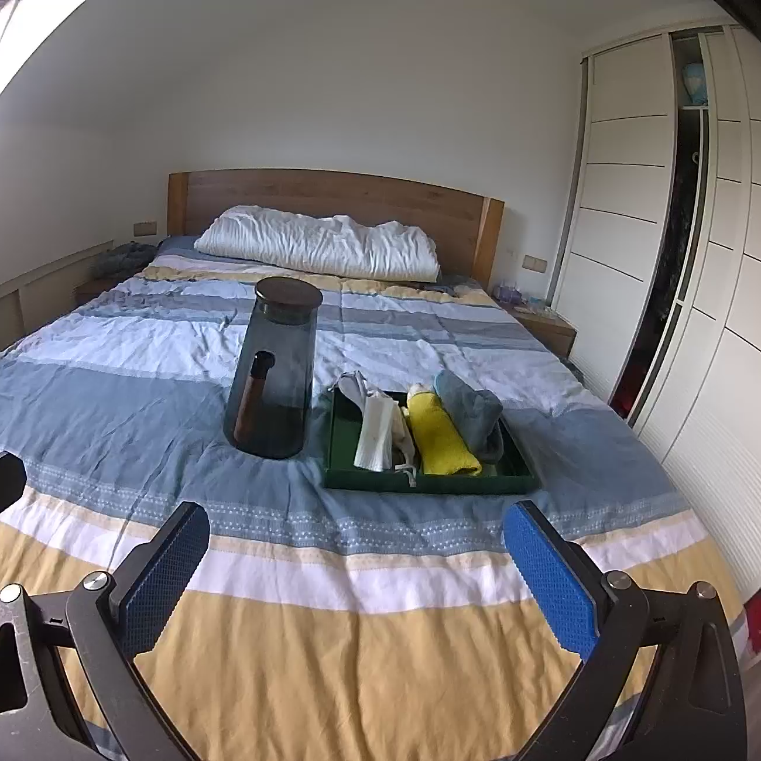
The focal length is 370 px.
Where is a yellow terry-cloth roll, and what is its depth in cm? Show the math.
Pixel: (443, 450)
Opposite edges: (417, 448), (454, 425)
Apparent size = sqrt((454 - 417)^2 + (448 - 425)^2) = 44 px
Physical size ≈ 6.7 cm
Distance = focal length * physical size / apparent size = 370 * 6.7 / 44 = 56.3 cm
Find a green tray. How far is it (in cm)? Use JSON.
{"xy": [511, 476], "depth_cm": 49.8}
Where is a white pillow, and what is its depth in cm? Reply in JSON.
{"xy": [342, 247], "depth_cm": 141.8}
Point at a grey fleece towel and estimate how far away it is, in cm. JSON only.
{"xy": [472, 410], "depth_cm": 52.1}
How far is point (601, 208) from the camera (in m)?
1.431
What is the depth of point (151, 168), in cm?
153.4
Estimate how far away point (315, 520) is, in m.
0.433
